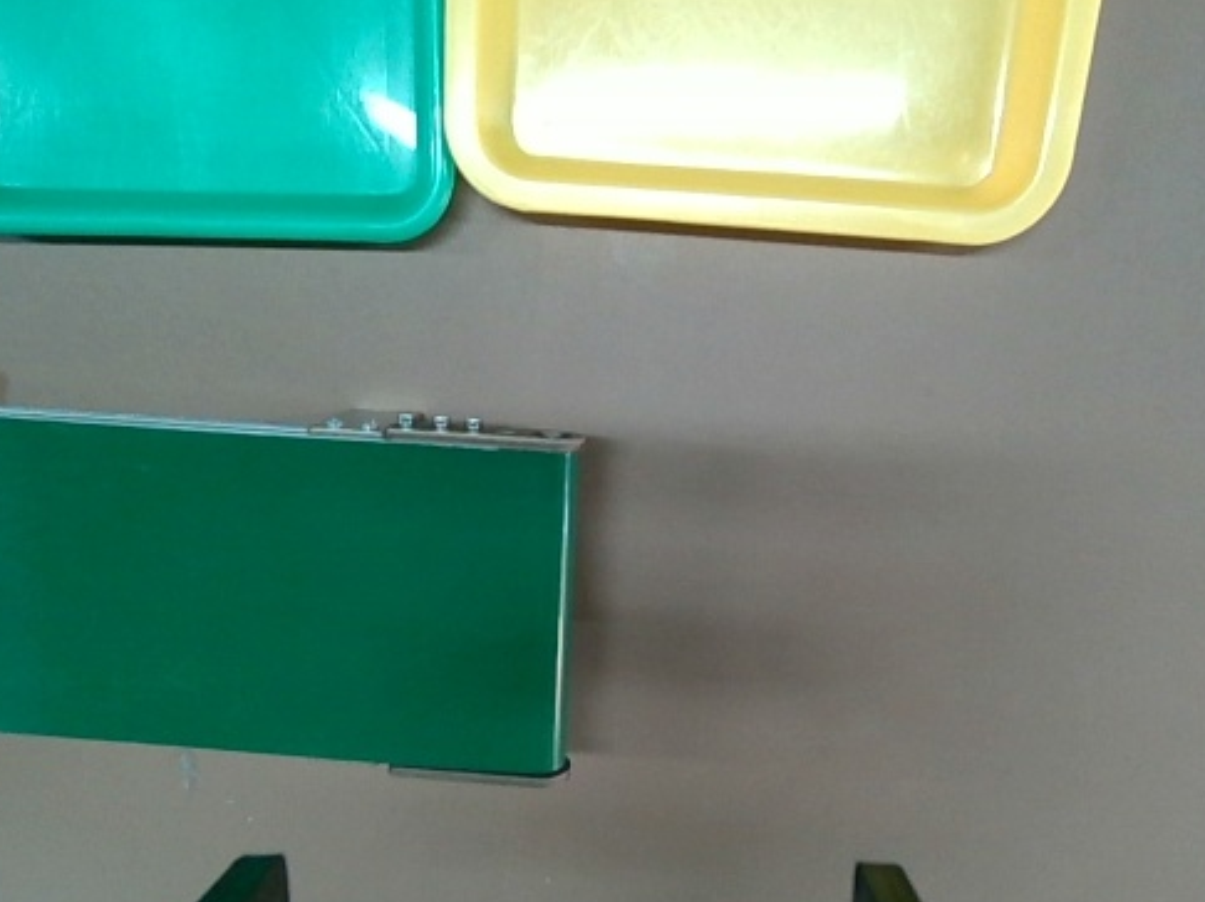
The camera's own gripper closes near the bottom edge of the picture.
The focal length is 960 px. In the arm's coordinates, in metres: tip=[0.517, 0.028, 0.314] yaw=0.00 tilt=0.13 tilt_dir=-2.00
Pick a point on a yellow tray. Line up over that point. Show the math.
Yellow tray: at (759, 206)
Spot straight below the gripper: (649, 510)
Gap right in the image ≈ 0.050 m
Gap up in the image ≈ 0.139 m
Image right, in the arm's axes = (cos(yaw), sin(yaw)) = (cos(0.00), sin(0.00)) = (1.000, 0.000)
Image up, in the arm's axes = (-sin(yaw), cos(yaw)) = (0.000, 1.000)
Move = gap right × image right + gap up × image up = 0.050 × (1.000, 0.000) + 0.139 × (0.000, 1.000) = (0.050, 0.139) m
Target = tip + move = (0.517, 0.028) + (0.050, 0.139) = (0.567, 0.167) m
Distance to move = √(0.050² + 0.139²) = 0.148 m
Lined up before the move (within 0.02 m)? 0.148 ≥ 0.02, so no
